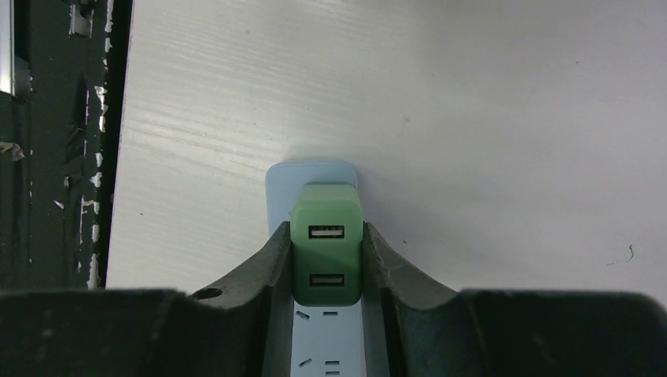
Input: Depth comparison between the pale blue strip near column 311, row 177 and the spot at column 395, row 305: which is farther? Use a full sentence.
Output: Measured from the camera, the farther of the pale blue strip near column 311, row 177 and the spot at column 395, row 305 is the pale blue strip near column 311, row 177.
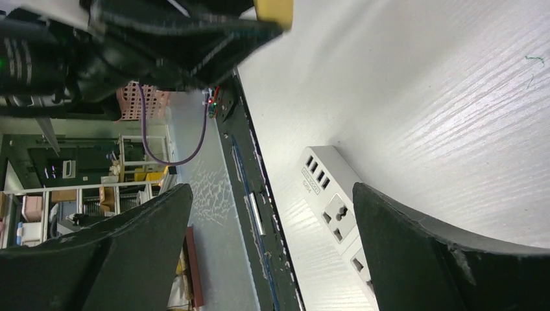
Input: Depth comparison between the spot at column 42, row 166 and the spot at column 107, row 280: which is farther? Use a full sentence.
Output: Measured from the camera, the farther of the spot at column 42, row 166 and the spot at column 107, row 280 is the spot at column 42, row 166.
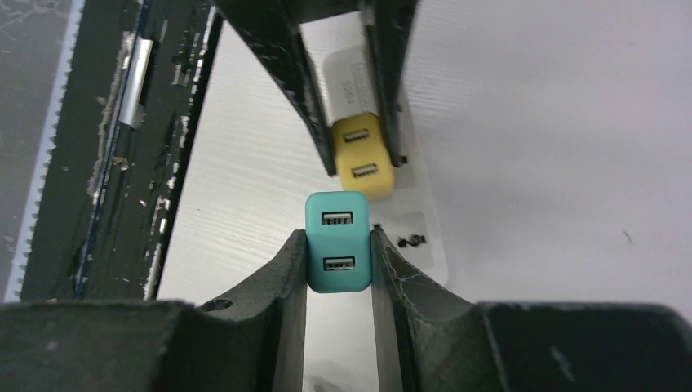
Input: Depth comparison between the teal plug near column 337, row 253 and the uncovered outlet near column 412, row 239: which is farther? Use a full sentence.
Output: Measured from the camera, the farther of the teal plug near column 337, row 253 and the uncovered outlet near column 412, row 239 is the uncovered outlet.
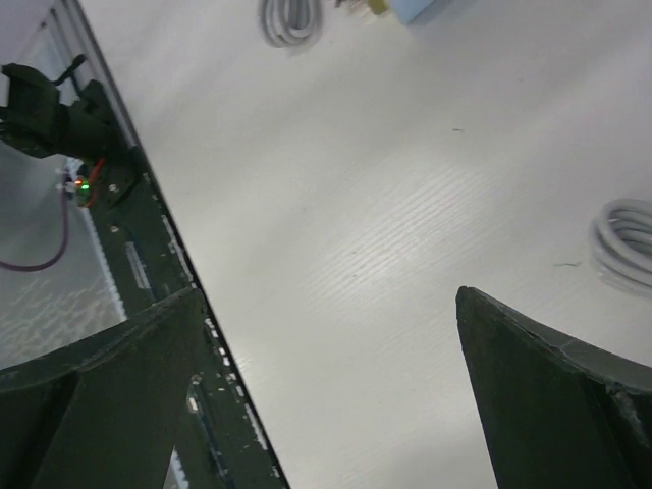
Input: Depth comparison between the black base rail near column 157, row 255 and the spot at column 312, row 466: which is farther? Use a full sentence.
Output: Measured from the camera, the farther of the black base rail near column 157, row 255 and the spot at column 312, row 466 is the black base rail near column 157, row 255.
